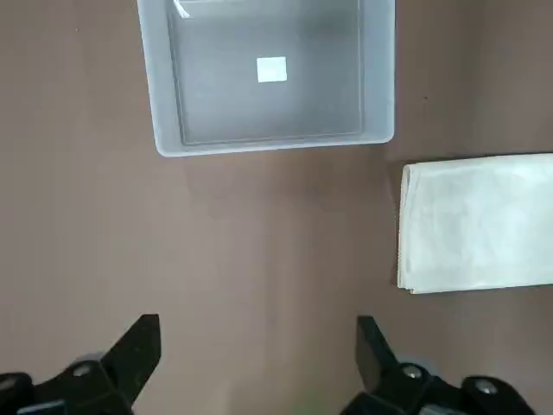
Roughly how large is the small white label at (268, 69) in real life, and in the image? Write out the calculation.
Physical span ≈ 4.7 cm
Edge pixels: (256, 70), (286, 68)
Apparent span = √((286 - 256)² + (70 - 68)²) = 30 px
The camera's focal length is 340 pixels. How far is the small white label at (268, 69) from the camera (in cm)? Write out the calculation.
Depth = focal length × physical span / apparent span = 340 × 4.7 / 30 = 53.3 cm
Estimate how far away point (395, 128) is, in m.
0.557
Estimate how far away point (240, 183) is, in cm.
56.2
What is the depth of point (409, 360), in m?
0.649
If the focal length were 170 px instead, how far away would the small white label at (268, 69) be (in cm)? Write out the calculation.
Depth = focal length × physical span / apparent span = 170 × 4.7 / 30 = 26.6 cm
